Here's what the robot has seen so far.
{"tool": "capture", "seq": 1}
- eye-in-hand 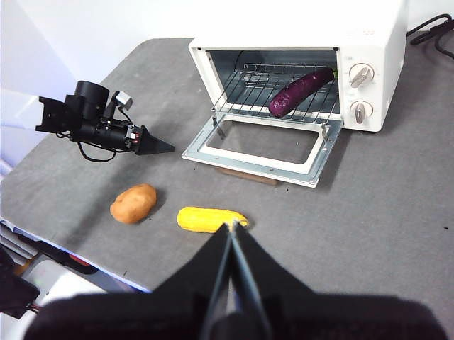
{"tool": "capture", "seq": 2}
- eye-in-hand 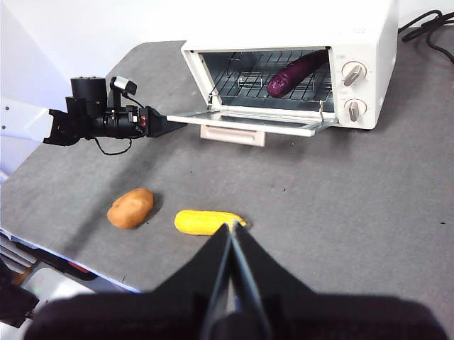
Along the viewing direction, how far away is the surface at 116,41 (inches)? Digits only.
48.1
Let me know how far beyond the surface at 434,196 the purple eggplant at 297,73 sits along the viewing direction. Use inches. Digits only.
3.3
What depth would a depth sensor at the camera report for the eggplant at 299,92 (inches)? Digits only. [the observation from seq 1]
22.6
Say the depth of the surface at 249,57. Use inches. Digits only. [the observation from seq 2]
29.8
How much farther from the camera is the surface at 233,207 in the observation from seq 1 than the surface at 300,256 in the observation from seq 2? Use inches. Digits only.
3.8
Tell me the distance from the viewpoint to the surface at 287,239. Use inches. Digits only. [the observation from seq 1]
20.7
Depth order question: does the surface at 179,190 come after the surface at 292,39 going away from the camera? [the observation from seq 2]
Yes.
